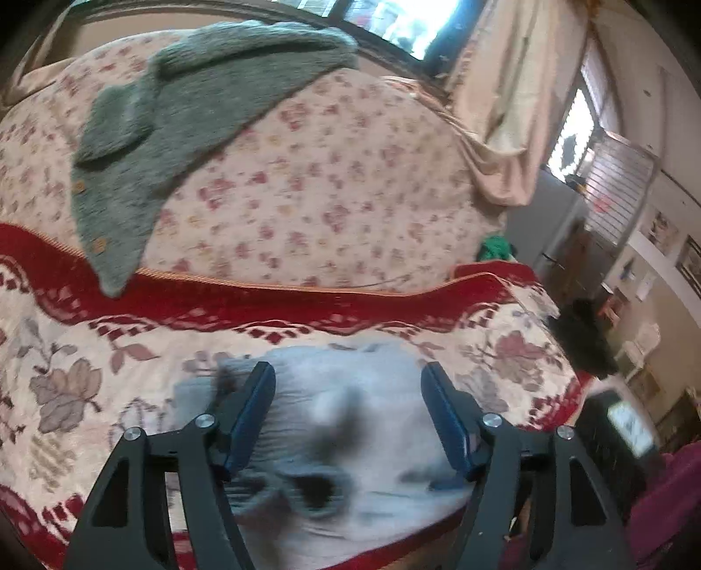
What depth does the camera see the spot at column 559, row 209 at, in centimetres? About 95.4 centimetres from the camera.
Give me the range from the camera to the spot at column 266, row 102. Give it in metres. Somewhere near 0.388 metres.
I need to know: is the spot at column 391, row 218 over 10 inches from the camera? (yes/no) Yes.
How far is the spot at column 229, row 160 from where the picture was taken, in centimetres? 42.4 centimetres from the camera.
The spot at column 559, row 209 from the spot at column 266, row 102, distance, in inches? 51.4 inches or so.
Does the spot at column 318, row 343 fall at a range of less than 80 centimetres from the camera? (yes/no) Yes.
